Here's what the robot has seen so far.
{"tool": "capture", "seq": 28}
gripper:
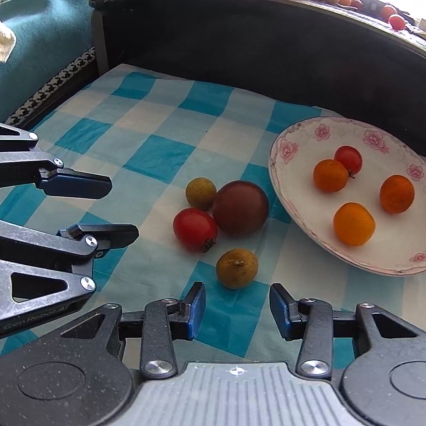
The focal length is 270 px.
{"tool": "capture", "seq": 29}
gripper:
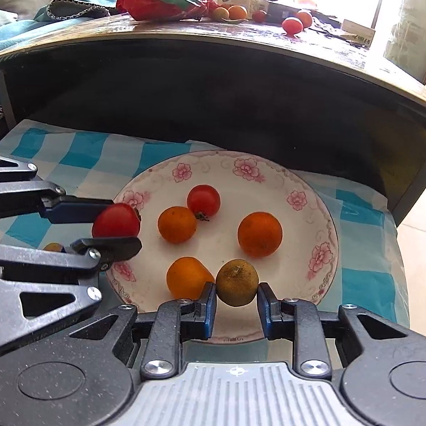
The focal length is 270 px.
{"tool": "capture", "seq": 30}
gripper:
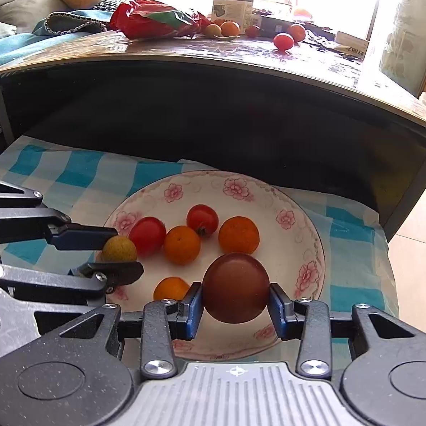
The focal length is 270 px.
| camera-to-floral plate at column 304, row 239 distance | 8.5 inches. |
